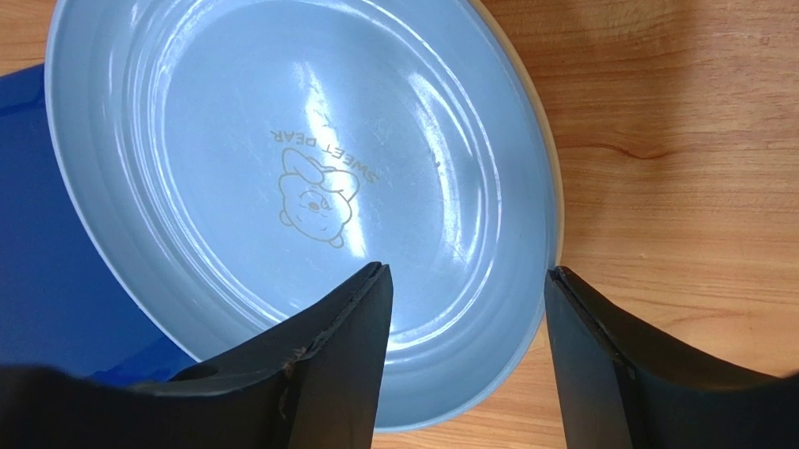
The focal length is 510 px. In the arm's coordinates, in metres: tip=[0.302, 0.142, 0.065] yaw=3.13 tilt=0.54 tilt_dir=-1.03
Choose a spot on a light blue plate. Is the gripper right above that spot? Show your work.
Light blue plate: pixel (298, 123)
Spot straight below the gripper: (494, 226)
Gap right in the picture: about -0.078 m
Gap up in the picture: about 0.030 m
Picture right, in the arm's axes = (cos(yaw), sin(yaw)) = (cos(3.13), sin(3.13)) = (-1.000, 0.012)
Picture up, in the arm's axes = (-sin(yaw), cos(yaw)) = (-0.012, -1.000)
Move = gap right * picture right + gap up * picture up = -0.078 * (-1.000, 0.012) + 0.030 * (-0.012, -1.000) = (0.078, -0.031) m
Target = tip + move = (0.302, 0.142) + (0.078, -0.031) = (0.380, 0.111) m
Length of the move = sqrt(0.078^2 + (-0.031)^2) = 0.084 m
Lined up (within 0.02 m)? 0.084 >= 0.02, so no
